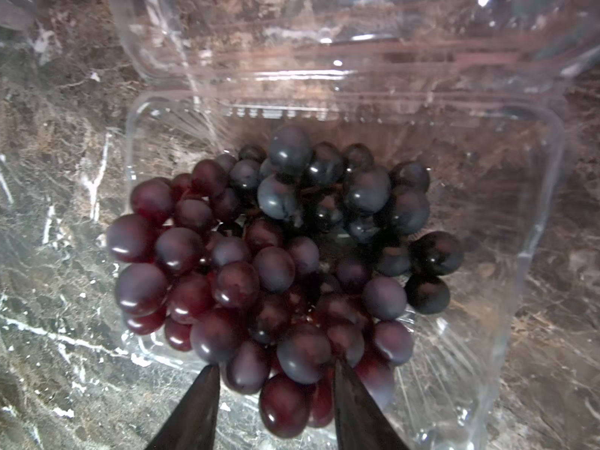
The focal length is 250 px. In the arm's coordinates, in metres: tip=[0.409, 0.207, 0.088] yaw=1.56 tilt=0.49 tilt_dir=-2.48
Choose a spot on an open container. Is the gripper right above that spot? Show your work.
Open container: pixel (540, 186)
Where the gripper would land: (276, 372)
Error right in the picture ≈ 0.111 m
Error up in the picture ≈ 0.069 m
Picture right, in the arm's axes = (cos(yaw), sin(yaw)) = (cos(1.56), sin(1.56)) = (0.011, 1.000)
Picture up, in the arm's axes = (-sin(yaw), cos(yaw)) = (-1.000, 0.011)
Move = error right · picture right + error up · picture up = 0.111 · (0.011, 1.000) + 0.069 · (-1.000, 0.011) = (-0.068, 0.112) m
New position = tip + move = (0.409, 0.207) + (-0.068, 0.112) = (0.341, 0.319) m
Distance to move = √((-0.068)² + 0.112²) = 0.131 m
Lined up (within 0.02 m)? 0.131 ≥ 0.02, so no
